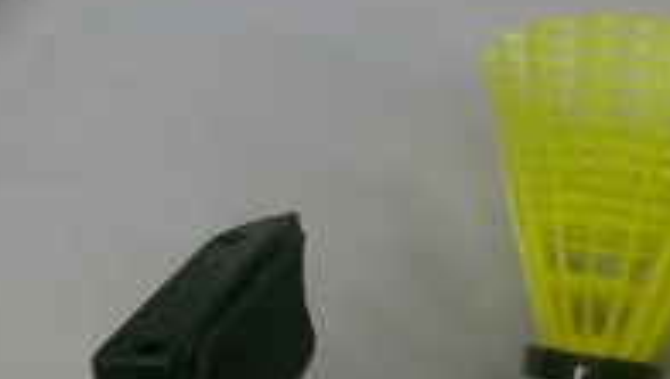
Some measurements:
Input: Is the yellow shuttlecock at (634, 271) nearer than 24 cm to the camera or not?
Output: Yep.
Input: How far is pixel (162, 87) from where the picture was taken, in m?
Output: 0.212 m from the camera.
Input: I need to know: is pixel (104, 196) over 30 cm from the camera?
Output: Nope.
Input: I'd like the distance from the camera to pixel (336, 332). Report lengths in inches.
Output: 6.6 in, roughly.
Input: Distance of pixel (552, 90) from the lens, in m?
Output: I'd say 0.128 m.
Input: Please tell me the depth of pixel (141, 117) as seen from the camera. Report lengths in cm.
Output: Approximately 20.9 cm.
